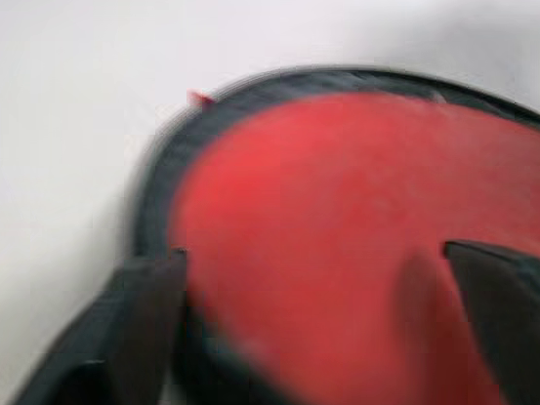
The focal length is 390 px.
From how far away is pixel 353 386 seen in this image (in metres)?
0.09

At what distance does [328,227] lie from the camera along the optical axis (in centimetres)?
12.7

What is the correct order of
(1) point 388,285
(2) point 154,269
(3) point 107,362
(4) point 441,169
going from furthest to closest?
(4) point 441,169 → (1) point 388,285 → (2) point 154,269 → (3) point 107,362

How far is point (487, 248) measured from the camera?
0.09m

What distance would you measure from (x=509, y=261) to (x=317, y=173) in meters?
0.08

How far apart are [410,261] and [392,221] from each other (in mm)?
17

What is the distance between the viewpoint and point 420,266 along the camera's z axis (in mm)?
114

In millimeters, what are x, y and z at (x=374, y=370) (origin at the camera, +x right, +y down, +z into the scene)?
(26, 42, 93)

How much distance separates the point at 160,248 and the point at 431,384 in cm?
8.1

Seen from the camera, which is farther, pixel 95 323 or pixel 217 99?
pixel 217 99

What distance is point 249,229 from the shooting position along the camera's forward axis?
125 millimetres

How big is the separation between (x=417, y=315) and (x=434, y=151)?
80mm

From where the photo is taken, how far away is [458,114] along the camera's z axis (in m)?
0.18

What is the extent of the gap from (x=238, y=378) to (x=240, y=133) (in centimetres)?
9.8

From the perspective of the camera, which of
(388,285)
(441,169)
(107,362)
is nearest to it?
(107,362)

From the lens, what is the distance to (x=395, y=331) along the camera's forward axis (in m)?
0.10

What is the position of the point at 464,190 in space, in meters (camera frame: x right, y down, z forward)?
(0.073, -0.004, 0.142)

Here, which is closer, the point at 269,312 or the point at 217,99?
the point at 269,312

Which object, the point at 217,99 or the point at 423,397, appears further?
the point at 217,99

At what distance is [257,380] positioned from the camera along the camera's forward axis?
9.0cm

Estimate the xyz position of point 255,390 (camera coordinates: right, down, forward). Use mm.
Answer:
(-3, 44, 88)

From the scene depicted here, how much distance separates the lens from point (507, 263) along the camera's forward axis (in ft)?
0.25

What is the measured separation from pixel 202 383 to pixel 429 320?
0.06 meters
